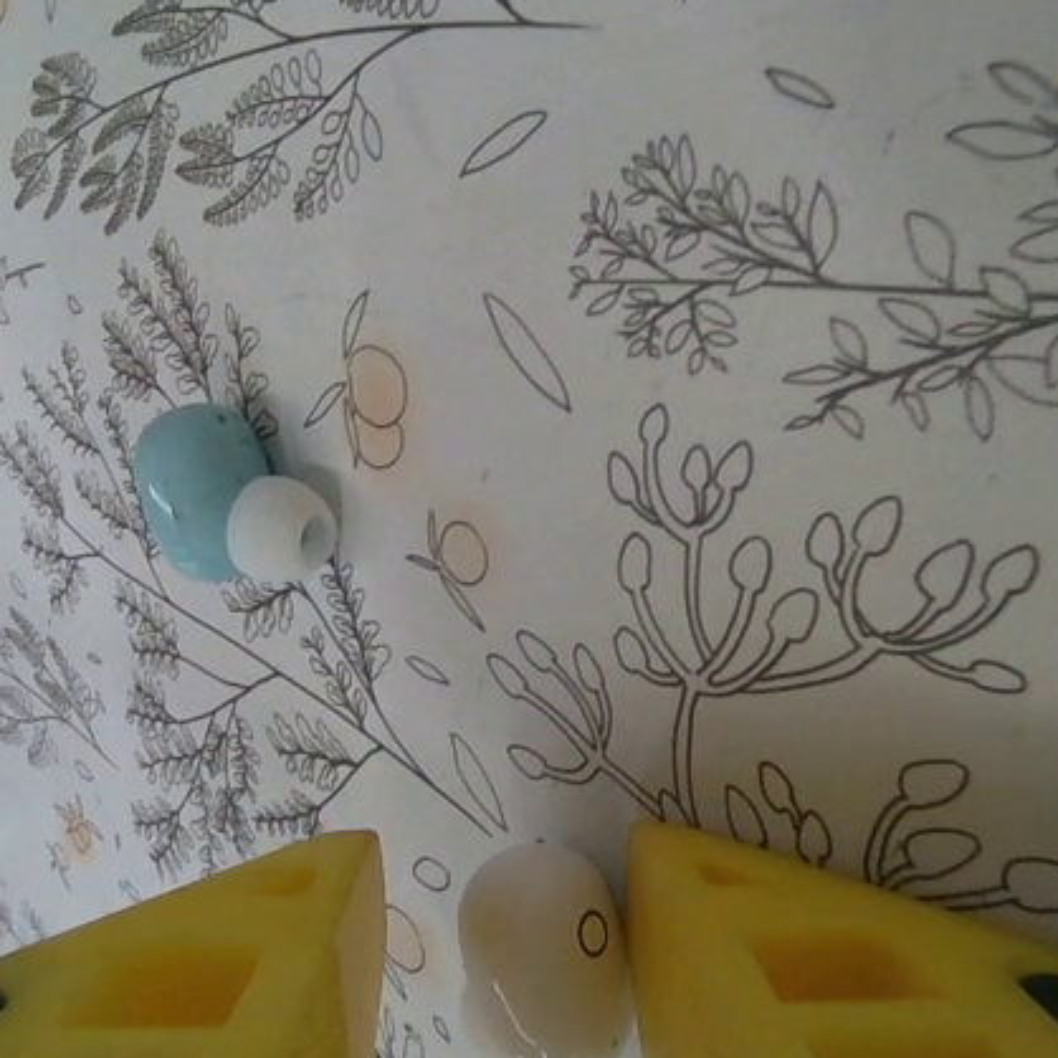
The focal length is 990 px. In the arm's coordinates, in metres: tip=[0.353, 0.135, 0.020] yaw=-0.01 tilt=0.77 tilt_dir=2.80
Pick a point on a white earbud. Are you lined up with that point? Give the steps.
White earbud: pixel (542, 988)
Where the gripper would land if lowered straight down: (505, 874)
Error right in the image ~ 0.007 m
Error up in the image ~ -0.008 m
Image right, in the arm's axes = (cos(yaw), sin(yaw)) = (cos(-0.01), sin(-0.01)) = (1.000, -0.010)
Image up, in the arm's axes = (-sin(yaw), cos(yaw)) = (0.010, 1.000)
Move = error right * image right + error up * image up = 0.007 * (1.000, -0.010) + (-0.008) * (0.010, 1.000) = (0.007, -0.008) m
Goal = tip + move = (0.353, 0.135) + (0.007, -0.008) = (0.360, 0.127) m
Distance to move = sqrt(0.007**2 + (-0.008)**2) = 0.011 m
Lined up (within 0.02 m)? 0.011 < 0.02, so yes
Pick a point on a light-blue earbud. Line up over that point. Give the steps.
Light-blue earbud: pixel (221, 497)
Where the gripper would land if lowered straight down: (505, 874)
Error right in the image ~ -0.041 m
Error up in the image ~ 0.031 m
Image right, in the arm's axes = (cos(yaw), sin(yaw)) = (cos(-0.01), sin(-0.01)) = (1.000, -0.010)
Image up, in the arm's axes = (-sin(yaw), cos(yaw)) = (0.010, 1.000)
Move = error right * image right + error up * image up = -0.041 * (1.000, -0.010) + 0.031 * (0.010, 1.000) = (-0.041, 0.031) m
Goal = tip + move = (0.353, 0.135) + (-0.041, 0.031) = (0.312, 0.166) m
Distance to move = sqrt((-0.041)**2 + 0.031**2) = 0.051 m
Already lined up (within 0.02 m)? 0.051 >= 0.02, so no
